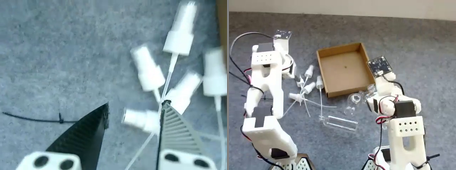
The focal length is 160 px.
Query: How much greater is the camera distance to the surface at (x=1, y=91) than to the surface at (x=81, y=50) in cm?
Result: 2.5
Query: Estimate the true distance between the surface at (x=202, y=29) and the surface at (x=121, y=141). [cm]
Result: 14.8
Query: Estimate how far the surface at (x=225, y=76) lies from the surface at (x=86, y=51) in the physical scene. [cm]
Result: 12.9
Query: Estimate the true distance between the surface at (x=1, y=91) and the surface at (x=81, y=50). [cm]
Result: 11.1
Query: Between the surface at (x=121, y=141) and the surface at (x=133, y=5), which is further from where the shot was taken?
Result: surface at (x=121, y=141)
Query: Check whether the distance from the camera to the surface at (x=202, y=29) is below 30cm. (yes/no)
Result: yes
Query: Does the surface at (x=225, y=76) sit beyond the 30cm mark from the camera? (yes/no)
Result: no
